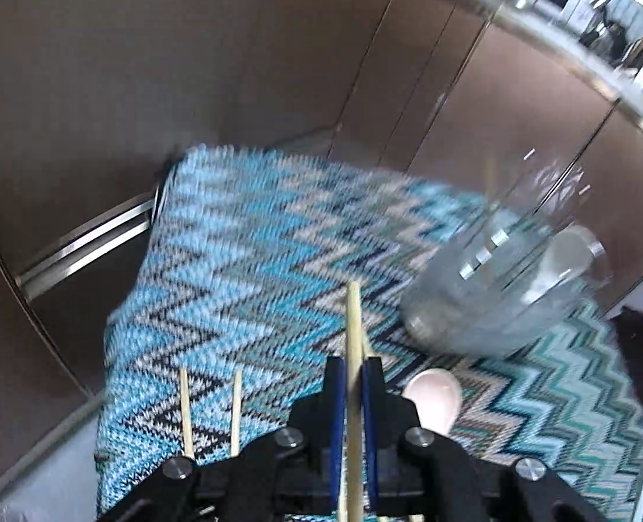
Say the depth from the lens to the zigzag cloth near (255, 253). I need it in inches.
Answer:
12.5 inches
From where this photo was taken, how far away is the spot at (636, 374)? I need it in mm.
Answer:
587 millimetres
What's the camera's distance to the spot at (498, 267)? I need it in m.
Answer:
0.237 metres
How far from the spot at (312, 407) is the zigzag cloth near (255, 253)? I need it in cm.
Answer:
23.8 centimetres
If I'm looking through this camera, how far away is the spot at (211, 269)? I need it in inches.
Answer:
11.6 inches
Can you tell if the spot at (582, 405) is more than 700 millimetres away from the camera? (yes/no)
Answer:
No
